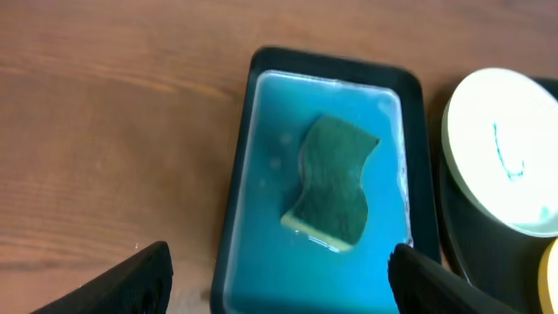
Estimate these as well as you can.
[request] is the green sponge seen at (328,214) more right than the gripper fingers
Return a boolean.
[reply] True
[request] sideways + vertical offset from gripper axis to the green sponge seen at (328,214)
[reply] Right 42 mm, down 84 mm
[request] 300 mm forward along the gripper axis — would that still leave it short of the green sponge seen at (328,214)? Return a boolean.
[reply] False
